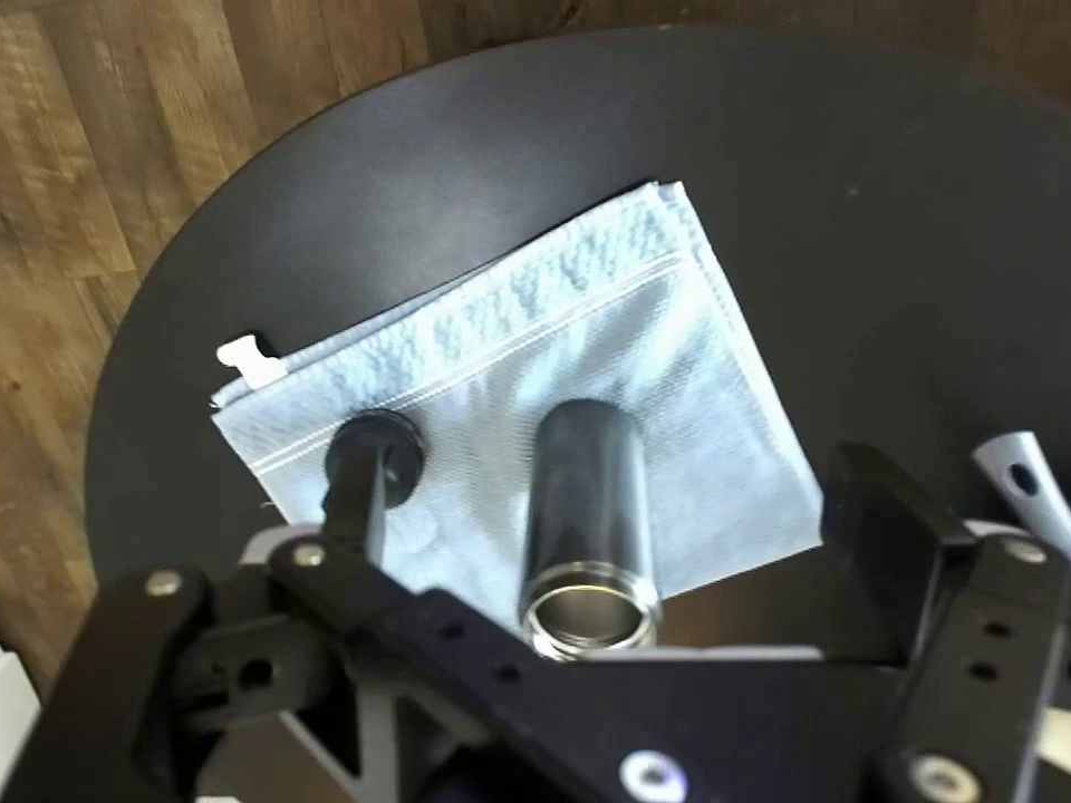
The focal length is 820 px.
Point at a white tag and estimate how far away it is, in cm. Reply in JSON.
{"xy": [260, 369], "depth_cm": 64.0}
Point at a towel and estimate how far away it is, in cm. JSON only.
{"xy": [598, 316], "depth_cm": 58.2}
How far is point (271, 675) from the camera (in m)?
0.12
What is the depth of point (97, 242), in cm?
141.7
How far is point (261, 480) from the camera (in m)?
0.70
